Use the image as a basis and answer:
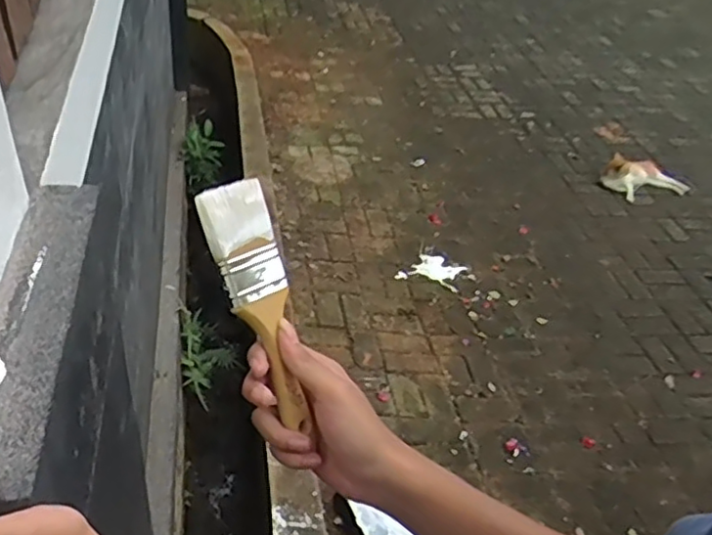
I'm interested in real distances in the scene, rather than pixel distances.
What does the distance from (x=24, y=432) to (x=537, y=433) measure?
2.114 m

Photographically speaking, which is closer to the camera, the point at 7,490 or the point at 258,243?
the point at 7,490

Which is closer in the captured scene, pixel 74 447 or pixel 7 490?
pixel 7 490

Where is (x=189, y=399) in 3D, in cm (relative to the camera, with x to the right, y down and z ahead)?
(-59.7, 47.4, 221.8)

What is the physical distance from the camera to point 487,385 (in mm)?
2434

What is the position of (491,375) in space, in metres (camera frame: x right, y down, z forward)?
(0.493, 0.409, 2.490)

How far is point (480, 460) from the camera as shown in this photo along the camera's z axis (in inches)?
83.85

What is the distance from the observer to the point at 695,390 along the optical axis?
2.528 meters

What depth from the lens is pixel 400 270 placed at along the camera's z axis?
2923 millimetres

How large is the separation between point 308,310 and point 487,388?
728 millimetres

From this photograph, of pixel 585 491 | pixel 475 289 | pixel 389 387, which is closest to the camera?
pixel 585 491

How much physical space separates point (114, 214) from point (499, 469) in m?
1.469

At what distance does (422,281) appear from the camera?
2.917 m

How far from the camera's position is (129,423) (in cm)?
68.5

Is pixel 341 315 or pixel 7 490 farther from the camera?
pixel 341 315

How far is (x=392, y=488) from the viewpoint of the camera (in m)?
0.413

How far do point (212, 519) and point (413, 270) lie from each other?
138.7 centimetres

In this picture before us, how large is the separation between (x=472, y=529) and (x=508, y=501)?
5.673 ft

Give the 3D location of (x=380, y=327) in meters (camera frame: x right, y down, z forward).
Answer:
(0.090, 0.244, 2.609)

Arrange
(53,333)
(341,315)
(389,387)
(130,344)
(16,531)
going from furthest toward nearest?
(341,315), (389,387), (130,344), (53,333), (16,531)

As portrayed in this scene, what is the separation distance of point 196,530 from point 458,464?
0.906 metres

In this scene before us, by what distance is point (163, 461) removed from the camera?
1.780 metres

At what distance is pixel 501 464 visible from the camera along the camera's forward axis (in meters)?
2.132
